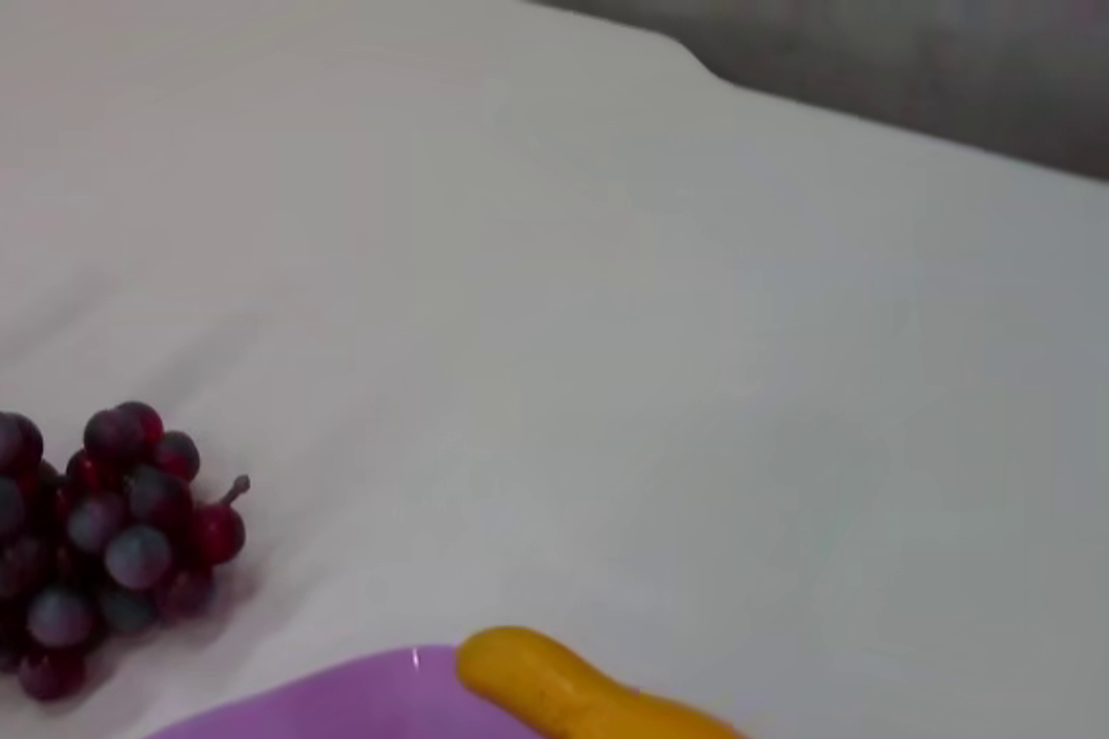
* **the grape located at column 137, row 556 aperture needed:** 0.02 m
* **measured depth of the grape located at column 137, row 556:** 0.35 m
